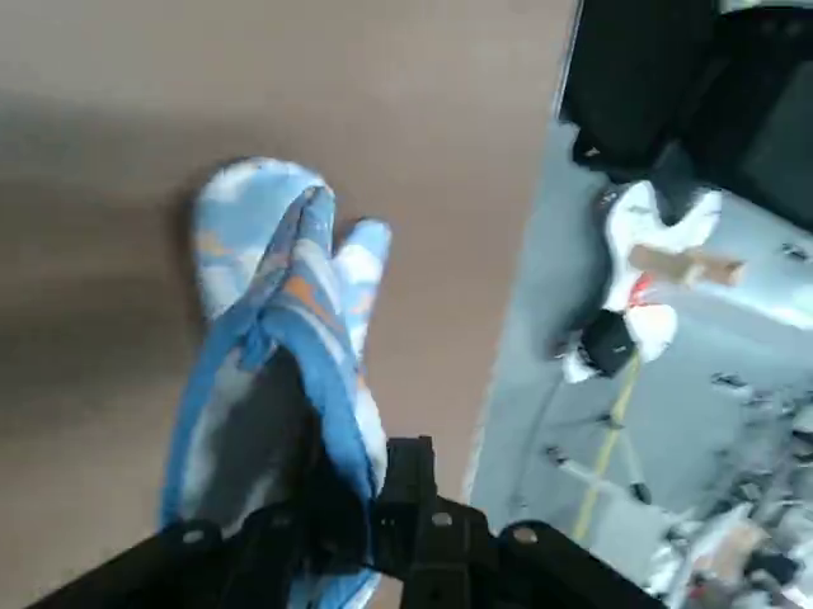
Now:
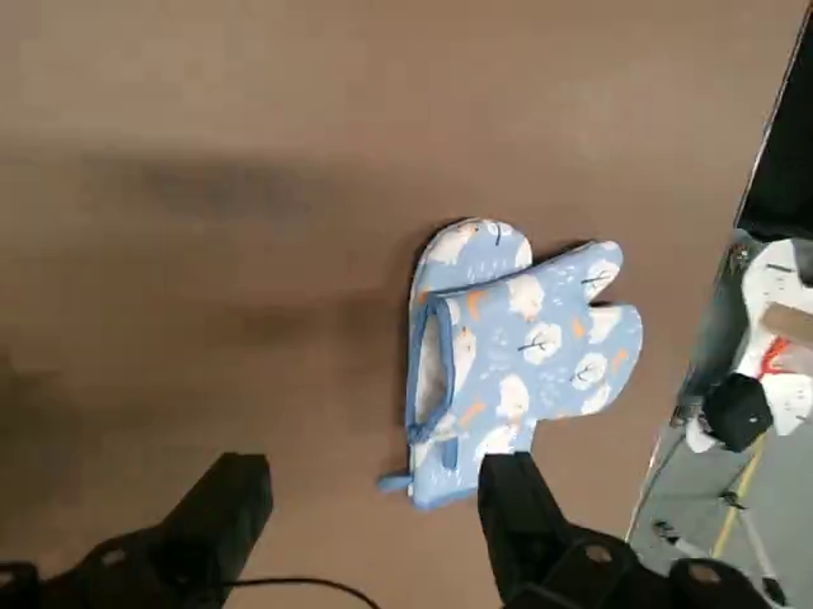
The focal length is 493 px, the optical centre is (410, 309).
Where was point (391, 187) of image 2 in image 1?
[156, 127]
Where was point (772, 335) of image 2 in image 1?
[638, 272]
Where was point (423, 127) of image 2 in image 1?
[183, 63]
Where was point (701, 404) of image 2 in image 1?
[581, 337]
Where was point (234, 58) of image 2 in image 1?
out of view
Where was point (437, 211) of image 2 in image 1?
[209, 154]
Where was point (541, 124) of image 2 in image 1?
[320, 63]
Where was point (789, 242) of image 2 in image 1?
[647, 186]
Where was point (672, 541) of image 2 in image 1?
[563, 462]
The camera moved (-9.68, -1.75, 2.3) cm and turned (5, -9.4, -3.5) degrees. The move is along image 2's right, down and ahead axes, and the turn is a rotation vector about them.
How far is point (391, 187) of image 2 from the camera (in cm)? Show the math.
Match in image 1: (156, 127)
Lens distortion: small
Without the rotation = (156, 127) rotated by (-5, 9.4, 3.5) degrees = (265, 173)
Disparity in x = 265 - 391 = -126 px
Pixels from centre = 265 - 410 = -145 px
Depth = (focal length × move right - pixels from centre × move ahead) / disparity = (493 × (-9.68) - (-145) × 2.3) / (-126) = (-4772.24 - (-333.5)) / (-126) = -4438.74 / (-126) = 35.2 cm
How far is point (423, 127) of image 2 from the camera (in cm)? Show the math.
Match in image 1: (183, 63)
Lens distortion: small
Without the rotation = (183, 63) rotated by (-5, 9.4, 3.5) degrees = (294, 117)
Disparity in x = 294 - 423 = -129 px
Pixels from centre = 294 - 410 = -116 px
Depth = (focal length × move right - pixels from centre × move ahead) / disparity = (493 × (-9.68) - (-116) × 2.3) / (-129) = (-4772.24 - (-266.8)) / (-129) = -4505.44 / (-129) = 34.9 cm
